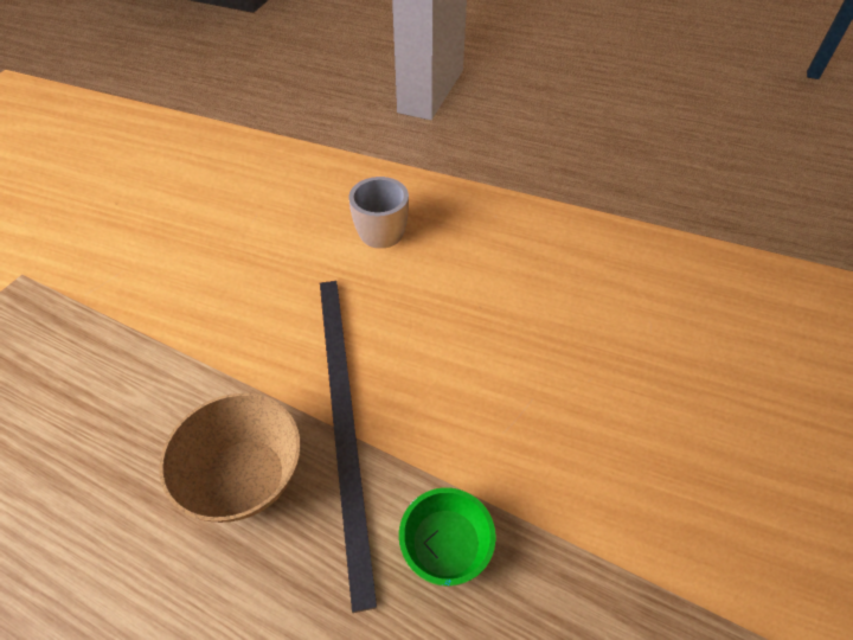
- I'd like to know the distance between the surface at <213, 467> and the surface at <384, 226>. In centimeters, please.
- 22.4 cm
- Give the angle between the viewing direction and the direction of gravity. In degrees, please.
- 38 deg
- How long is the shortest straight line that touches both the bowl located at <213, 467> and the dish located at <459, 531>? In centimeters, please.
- 6.9 cm
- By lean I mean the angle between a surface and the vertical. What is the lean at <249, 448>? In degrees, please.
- 89 deg
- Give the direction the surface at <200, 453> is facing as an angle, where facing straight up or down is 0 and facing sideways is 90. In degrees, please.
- 61 deg
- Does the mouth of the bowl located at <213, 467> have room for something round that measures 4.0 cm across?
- yep
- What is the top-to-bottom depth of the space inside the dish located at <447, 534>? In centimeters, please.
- 1.5 cm
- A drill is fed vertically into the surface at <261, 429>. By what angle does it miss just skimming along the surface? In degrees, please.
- 29 deg
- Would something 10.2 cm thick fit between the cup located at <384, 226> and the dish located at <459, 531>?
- yep
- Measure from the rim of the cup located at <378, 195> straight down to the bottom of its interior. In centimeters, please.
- 3.8 cm
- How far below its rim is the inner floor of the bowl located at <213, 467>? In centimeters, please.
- 3.4 cm
